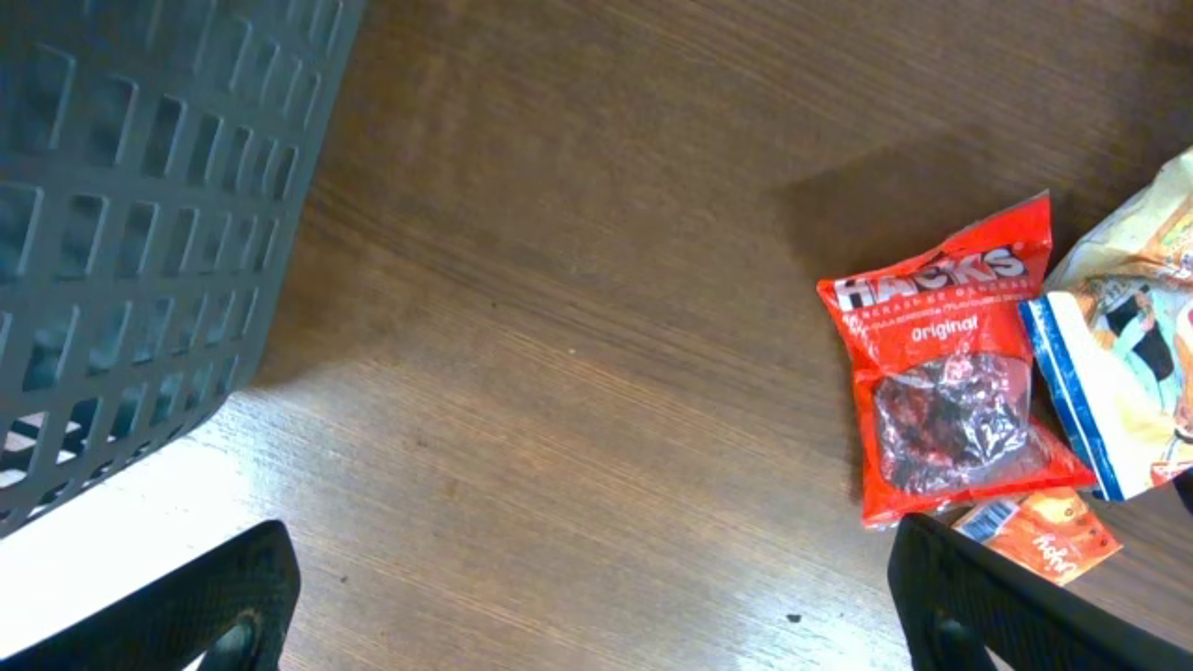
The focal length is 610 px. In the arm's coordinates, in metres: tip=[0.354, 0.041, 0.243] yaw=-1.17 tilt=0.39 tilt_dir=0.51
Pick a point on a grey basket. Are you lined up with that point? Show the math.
Grey basket: pixel (129, 222)
Where the gripper would land: (617, 365)
Offset right in the picture ≈ -0.166 m
Offset up in the picture ≈ 0.063 m
Picture right, in the arm's axes = (cos(yaw), sin(yaw)) = (cos(-1.17), sin(-1.17)) = (0.390, -0.921)
Picture up, in the arm's axes = (-sin(yaw), cos(yaw)) = (0.921, 0.390)
Move = offset right · picture right + offset up · picture up = -0.166 · (0.390, -0.921) + 0.063 · (0.921, 0.390) = (-0.007, 0.177) m
New position = tip + move = (0.354, 0.041) + (-0.007, 0.177) = (0.347, 0.218) m
Distance to move = √((-0.007)² + 0.177²) = 0.177 m
Lined up (within 0.02 m)? 0.177 ≥ 0.02, so no
